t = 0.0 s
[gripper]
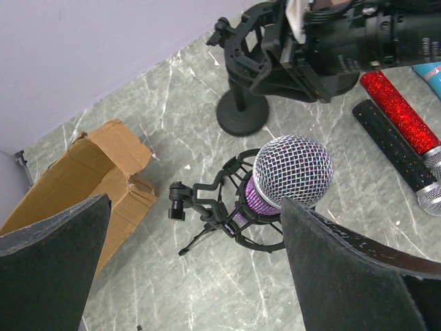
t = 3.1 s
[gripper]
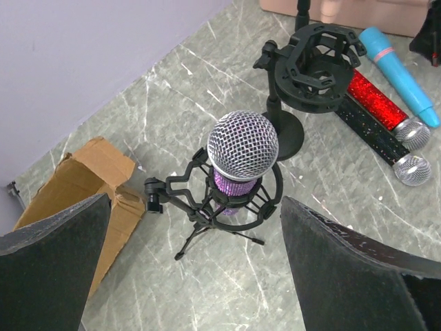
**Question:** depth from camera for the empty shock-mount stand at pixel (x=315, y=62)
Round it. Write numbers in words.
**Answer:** thirty-eight centimetres

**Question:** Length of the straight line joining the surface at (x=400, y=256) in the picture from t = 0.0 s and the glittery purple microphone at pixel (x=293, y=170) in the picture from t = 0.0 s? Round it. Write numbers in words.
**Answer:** eleven centimetres

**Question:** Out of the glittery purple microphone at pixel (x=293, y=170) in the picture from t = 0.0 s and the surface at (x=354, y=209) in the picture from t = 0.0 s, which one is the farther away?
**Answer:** the surface at (x=354, y=209) in the picture from t = 0.0 s

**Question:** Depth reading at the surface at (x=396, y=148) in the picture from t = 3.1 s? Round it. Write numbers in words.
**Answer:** fifty-three centimetres

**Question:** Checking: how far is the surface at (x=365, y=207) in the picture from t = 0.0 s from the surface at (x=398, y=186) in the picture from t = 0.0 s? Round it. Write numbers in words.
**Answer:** seven centimetres

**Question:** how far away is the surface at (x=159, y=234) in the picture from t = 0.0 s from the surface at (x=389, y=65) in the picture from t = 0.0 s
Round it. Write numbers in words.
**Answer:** forty-eight centimetres

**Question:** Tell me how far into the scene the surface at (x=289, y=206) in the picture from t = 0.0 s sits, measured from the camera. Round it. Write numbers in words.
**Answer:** thirteen centimetres

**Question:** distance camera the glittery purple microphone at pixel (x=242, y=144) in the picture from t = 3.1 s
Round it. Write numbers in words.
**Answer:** twenty centimetres

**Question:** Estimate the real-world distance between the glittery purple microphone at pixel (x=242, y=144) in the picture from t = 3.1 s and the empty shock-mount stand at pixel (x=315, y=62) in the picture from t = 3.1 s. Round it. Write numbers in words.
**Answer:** twenty-four centimetres

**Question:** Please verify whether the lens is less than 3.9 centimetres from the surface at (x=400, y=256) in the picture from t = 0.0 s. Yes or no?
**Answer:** no

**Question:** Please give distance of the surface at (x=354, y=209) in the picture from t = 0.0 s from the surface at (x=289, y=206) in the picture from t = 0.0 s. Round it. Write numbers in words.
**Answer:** forty-six centimetres

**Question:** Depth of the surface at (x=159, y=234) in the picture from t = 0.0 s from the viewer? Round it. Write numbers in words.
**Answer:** fifty-eight centimetres

